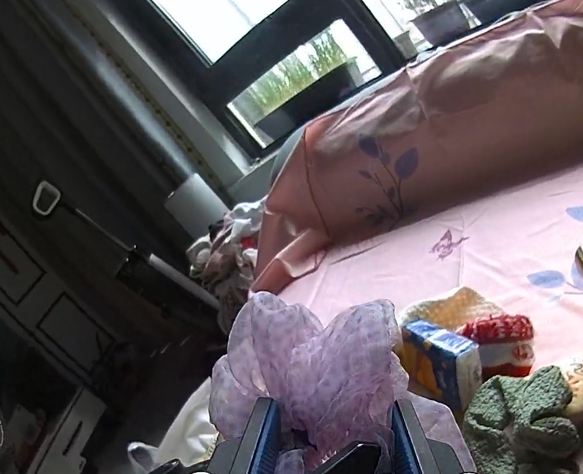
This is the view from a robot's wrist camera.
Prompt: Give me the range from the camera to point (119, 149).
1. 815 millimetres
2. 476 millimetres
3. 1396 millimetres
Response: 3

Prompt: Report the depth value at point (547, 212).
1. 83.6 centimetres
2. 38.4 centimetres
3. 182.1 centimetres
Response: 2

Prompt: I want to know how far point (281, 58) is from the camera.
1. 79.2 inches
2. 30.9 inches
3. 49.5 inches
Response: 3

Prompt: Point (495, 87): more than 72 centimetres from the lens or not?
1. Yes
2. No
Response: 2

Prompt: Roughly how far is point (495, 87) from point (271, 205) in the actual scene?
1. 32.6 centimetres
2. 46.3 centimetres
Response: 2

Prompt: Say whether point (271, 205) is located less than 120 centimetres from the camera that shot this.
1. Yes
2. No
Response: 1

